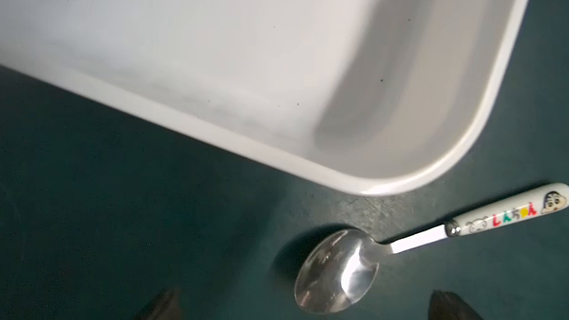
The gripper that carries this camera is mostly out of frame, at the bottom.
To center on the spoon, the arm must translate right.
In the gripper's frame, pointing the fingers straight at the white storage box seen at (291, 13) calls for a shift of 1cm left and 7cm up.
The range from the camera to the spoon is 15cm.
